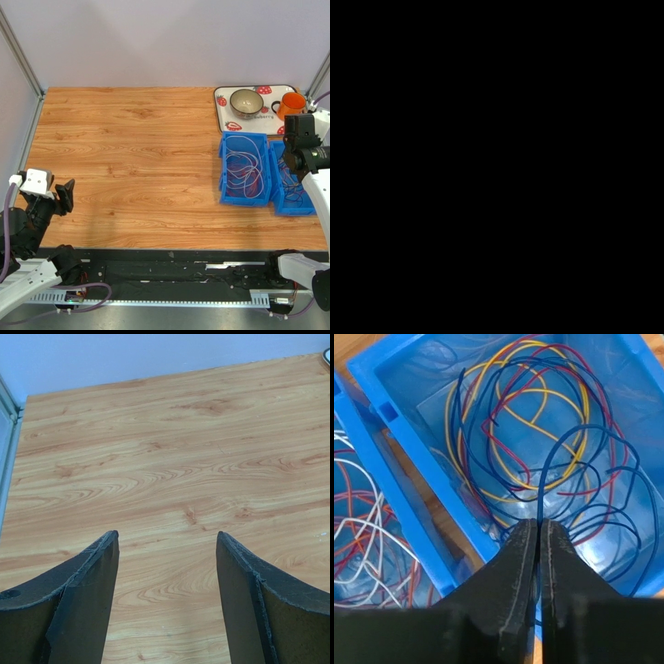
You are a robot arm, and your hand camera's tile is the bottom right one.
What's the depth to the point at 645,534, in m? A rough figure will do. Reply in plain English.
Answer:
The range from the camera to the point at 645,534 is 0.36 m.
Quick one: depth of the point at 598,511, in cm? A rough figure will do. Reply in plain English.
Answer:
In camera coordinates, the point at 598,511 has a depth of 36 cm.
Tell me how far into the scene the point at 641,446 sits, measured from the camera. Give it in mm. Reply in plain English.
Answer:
The point at 641,446 sits 337 mm from the camera.
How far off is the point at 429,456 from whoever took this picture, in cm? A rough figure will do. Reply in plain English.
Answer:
The distance between the lens and the point at 429,456 is 25 cm.
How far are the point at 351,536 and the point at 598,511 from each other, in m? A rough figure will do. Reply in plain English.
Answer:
The distance from the point at 351,536 to the point at 598,511 is 0.20 m.
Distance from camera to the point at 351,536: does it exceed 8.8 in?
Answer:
Yes.
